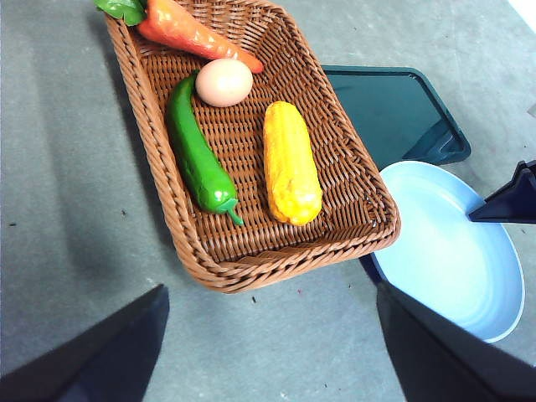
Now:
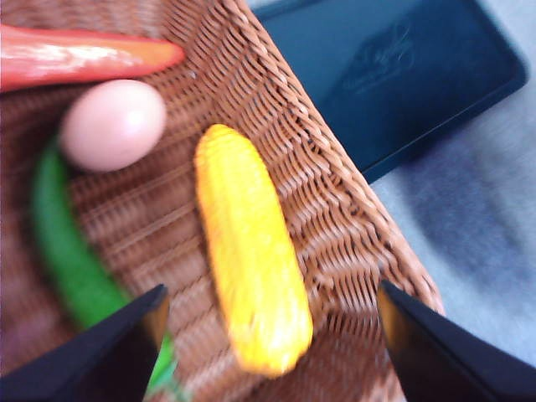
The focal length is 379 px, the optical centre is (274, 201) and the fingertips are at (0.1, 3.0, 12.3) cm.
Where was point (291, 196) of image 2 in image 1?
[317, 150]
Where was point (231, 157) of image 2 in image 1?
[289, 111]
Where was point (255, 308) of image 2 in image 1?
[293, 177]
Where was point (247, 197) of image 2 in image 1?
[295, 130]
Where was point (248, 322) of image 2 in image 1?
[287, 184]
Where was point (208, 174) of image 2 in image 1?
[273, 116]
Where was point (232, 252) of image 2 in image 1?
[283, 153]
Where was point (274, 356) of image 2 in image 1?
[299, 207]
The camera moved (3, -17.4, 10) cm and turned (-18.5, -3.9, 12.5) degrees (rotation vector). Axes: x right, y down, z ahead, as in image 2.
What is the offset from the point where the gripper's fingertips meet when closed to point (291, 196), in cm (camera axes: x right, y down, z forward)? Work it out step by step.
Same point in image 1: (317, 150)
Lens distortion: small
With the camera's turn undone = (317, 150) rotated by (18.5, 3.9, -12.5) degrees = (322, 2)
Shift in y = 2 - 196 = -194 px
Pixels from centre = 2 - 201 = -199 px
Depth = (focal length * move down - pixels from centre * move ahead) / shift = (379 * (-17.4) - (-199) * 10) / (-194) = (-6594.6 - (-1990)) / (-194) = -4604.6 / (-194) = 23.7 cm
Right of the camera = (x - centre x) * depth / focal length = (291 - 274) * 23.7 / 379 = 1.1 cm
Down from the camera = (y - centre y) * depth / focal length = (196 - 201) * 23.7 / 379 = -0.3 cm
Offset = (right, down, depth) - fingertips = (1.1, -0.3, 23.7) - (0.1, 3.0, 12.3) = (1.0, -3.3, 11.4) cm
Between the fingers? no
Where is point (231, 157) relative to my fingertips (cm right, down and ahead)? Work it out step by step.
Same point in image 1: (289, 111)
Lens distortion: small
With the camera's turn undone = (289, 111) rotated by (18.5, 3.9, -12.5) degrees = (281, -39)
Shift in y = -39 - 157 = -196 px
Pixels from centre = -39 - 201 = -240 px
Depth = (focal length * move down - pixels from centre * move ahead) / shift = (379 * (-17.4) - (-240) * 10) / (-196) = (-6594.6 - (-2400)) / (-196) = -4194.6 / (-196) = 21.4 cm
Right of the camera = (x - centre x) * depth / focal length = (231 - 274) * 21.4 / 379 = -2.4 cm
Down from the camera = (y - centre y) * depth / focal length = (157 - 201) * 21.4 / 379 = -2.5 cm
Offset = (right, down, depth) - fingertips = (-2.4, -2.5, 21.4) - (0.1, 3.0, 12.3) = (-2.5, -5.5, 9.1) cm
Between the fingers? no
